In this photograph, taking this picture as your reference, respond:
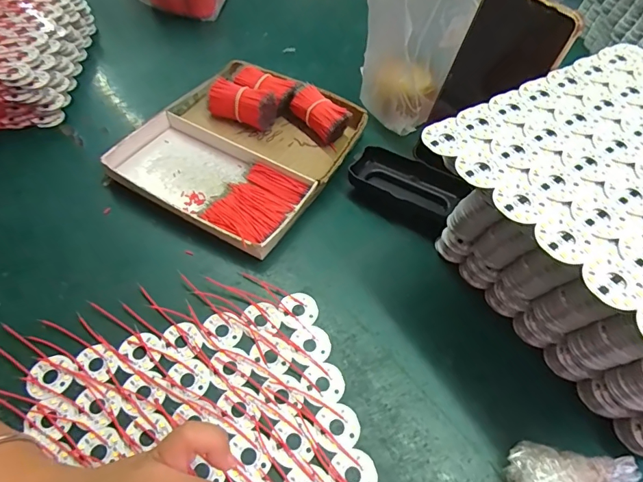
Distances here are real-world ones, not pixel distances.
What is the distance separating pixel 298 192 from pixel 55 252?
0.706ft

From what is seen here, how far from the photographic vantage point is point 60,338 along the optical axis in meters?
0.313

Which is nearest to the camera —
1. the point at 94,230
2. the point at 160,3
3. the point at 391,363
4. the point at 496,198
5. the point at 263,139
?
the point at 496,198

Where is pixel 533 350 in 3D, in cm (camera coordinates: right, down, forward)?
(16.4, 8.5, 34.0)

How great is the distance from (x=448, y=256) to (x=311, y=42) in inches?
13.84

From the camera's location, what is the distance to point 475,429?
0.989 feet

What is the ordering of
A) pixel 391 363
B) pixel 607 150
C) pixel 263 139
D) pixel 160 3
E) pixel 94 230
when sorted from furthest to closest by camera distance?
pixel 160 3, pixel 263 139, pixel 94 230, pixel 391 363, pixel 607 150

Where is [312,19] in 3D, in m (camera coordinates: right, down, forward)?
(-0.012, -0.300, 0.583)

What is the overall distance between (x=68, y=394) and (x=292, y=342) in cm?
15.9

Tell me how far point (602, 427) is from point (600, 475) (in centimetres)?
5.8

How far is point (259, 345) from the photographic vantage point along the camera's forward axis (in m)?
0.324

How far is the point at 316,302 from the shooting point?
34.9 cm

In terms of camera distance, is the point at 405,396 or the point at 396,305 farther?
the point at 396,305

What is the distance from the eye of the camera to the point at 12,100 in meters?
0.417

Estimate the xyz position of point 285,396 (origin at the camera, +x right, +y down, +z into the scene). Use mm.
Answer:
(-26, 109, 303)

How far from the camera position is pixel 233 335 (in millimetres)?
327

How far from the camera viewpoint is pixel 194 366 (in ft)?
1.020

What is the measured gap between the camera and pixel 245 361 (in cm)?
31.6

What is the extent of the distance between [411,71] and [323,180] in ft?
0.482

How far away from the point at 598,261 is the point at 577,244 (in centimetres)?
1.3

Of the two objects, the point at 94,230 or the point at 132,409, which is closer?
the point at 132,409

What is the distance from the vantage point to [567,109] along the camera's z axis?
300 millimetres

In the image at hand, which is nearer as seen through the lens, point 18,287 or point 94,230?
point 18,287
